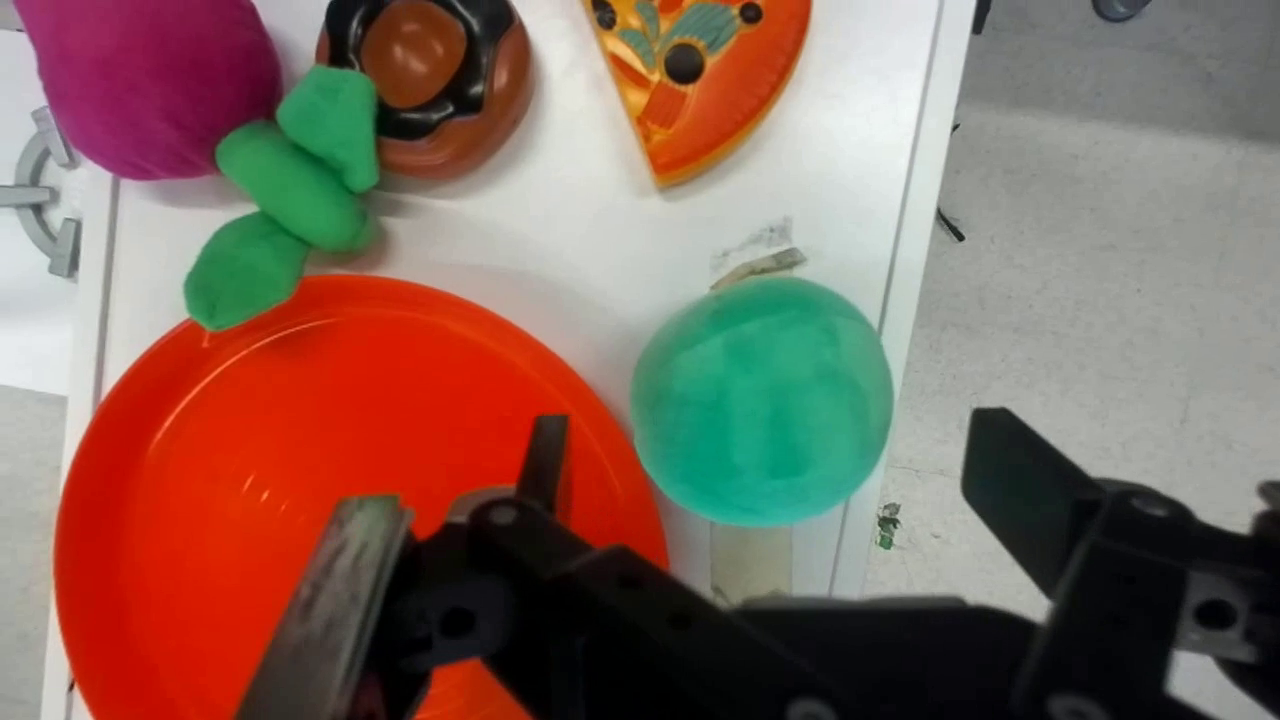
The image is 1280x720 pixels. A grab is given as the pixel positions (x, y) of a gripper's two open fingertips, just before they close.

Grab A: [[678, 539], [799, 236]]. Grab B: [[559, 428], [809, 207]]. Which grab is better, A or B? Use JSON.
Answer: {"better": "A", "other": "slips"}

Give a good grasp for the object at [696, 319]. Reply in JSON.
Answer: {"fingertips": [[628, 504], [879, 283]]}

